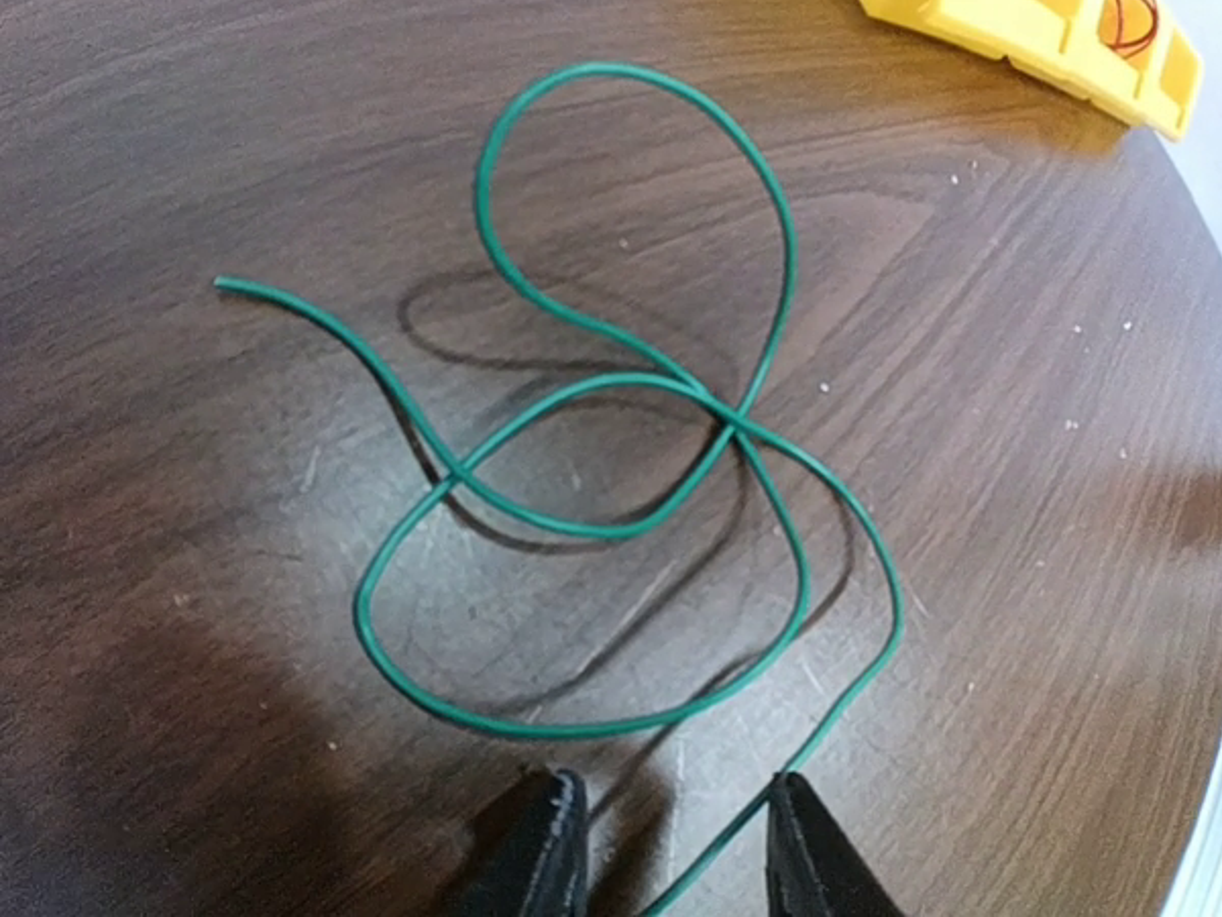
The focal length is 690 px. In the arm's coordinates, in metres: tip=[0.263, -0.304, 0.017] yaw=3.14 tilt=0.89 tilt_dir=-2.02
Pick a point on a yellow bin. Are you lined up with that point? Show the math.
Yellow bin: pixel (1029, 1)
Going straight down, the gripper lands at: (644, 794)
Error right in the image: about 0.138 m
Error up in the image: about 0.257 m
Image right, in the arm's axes = (cos(yaw), sin(yaw)) = (cos(3.14), sin(3.14)) = (-1.000, 0.002)
Image up, in the arm's axes = (-sin(yaw), cos(yaw)) = (-0.002, -1.000)
Move = error right * image right + error up * image up = 0.138 * (-1.000, 0.002) + 0.257 * (-0.002, -1.000) = (-0.139, -0.257) m
Goal = tip + move = (0.263, -0.304) + (-0.139, -0.257) = (0.124, -0.561) m
Length of the move = sqrt((-0.139)^2 + (-0.257)^2) = 0.292 m
Lined up (within 0.02 m)? 0.292 >= 0.02, so no
